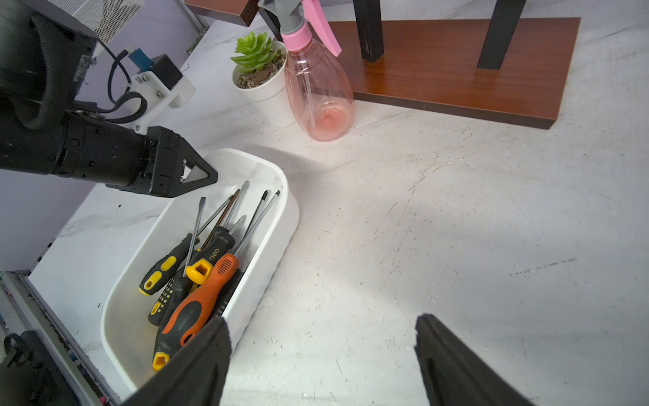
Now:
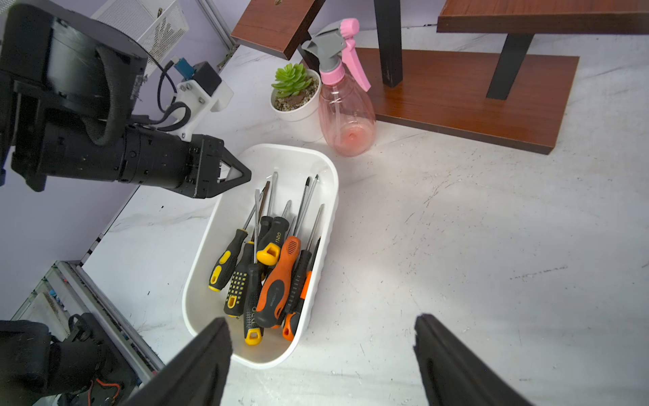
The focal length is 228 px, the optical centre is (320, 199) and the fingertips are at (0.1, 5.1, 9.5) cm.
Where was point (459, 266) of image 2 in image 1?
[450, 261]
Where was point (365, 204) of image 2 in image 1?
[343, 194]
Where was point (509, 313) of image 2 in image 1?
[510, 317]
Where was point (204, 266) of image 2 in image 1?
[140, 271]
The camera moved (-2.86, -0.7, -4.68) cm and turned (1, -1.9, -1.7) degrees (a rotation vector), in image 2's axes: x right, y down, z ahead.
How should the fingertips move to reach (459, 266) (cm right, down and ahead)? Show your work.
In image 1: (450, 261)
Lens distortion: small
Without the rotation = (450, 261) rotated by (-1, 1.9, 1.7) degrees = (459, 271)
Shift in y = 271 - 266 = 5 px, too small to triangulate
Depth by eye ~ 27.2 cm
Right of the camera ~ 16.6 cm
Down from the camera ~ 7.4 cm
From the fingertips = (right, down, depth) - fingertips = (16.6, 7.4, 27.2) - (0.1, 5.1, 9.5) = (16.5, 2.3, 17.7) cm
Is that point where the fingertips would close? no
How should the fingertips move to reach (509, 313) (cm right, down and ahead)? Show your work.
In image 1: (510, 317)
Lens distortion: small
Without the rotation = (510, 317) rotated by (-1, 1.9, 1.7) degrees = (521, 332)
Shift in y = 332 - 313 = 19 px
Pixels from centre = 332 - 199 = 133 px
Depth = (focal length * move down - pixels from centre * move ahead) / shift = (228 * (-0.7) - 133 * (-4.68)) / 19 = (-159.6 - (-622.44)) / 19 = 462.84 / 19 = 24.4 cm
Right of the camera ~ 20.3 cm
Down from the camera ~ 11.4 cm
From the fingertips = (right, down, depth) - fingertips = (20.3, 11.4, 24.4) - (0.1, 5.1, 9.5) = (20.2, 6.3, 14.9) cm
Is that point where the fingertips would close? no
